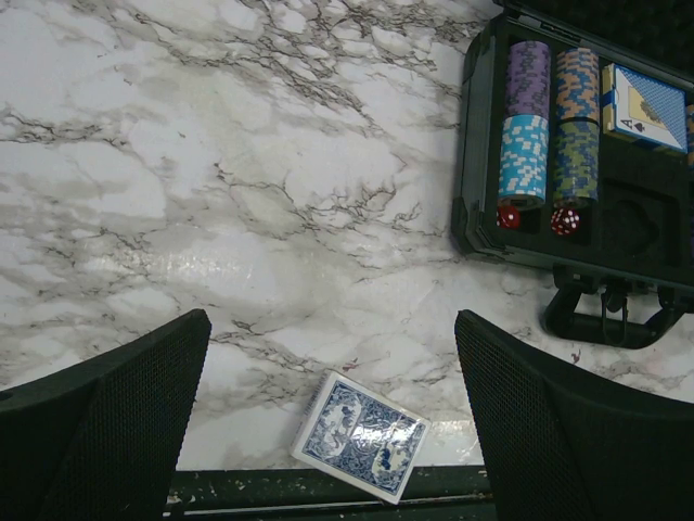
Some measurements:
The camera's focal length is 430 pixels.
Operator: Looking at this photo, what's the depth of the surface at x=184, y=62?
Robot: 32.7 cm
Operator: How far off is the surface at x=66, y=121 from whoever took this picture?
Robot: 29.7 cm
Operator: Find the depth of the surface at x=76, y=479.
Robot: 7.7 cm
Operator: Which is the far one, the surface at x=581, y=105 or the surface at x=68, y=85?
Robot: the surface at x=581, y=105
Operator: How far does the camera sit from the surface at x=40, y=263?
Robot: 28.1 cm
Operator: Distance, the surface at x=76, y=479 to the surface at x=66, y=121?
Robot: 30.2 cm
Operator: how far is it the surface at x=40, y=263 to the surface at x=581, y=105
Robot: 42.7 cm
